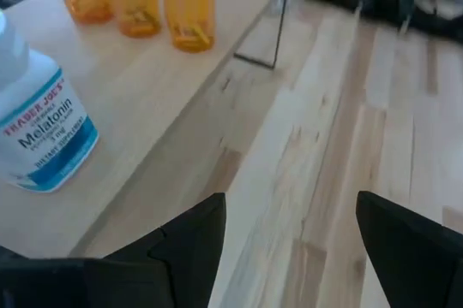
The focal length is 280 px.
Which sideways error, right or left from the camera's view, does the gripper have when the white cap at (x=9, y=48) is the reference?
right
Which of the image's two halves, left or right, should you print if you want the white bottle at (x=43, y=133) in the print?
left
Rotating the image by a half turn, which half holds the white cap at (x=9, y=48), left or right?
right
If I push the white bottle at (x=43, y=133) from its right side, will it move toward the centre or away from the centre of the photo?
away from the centre
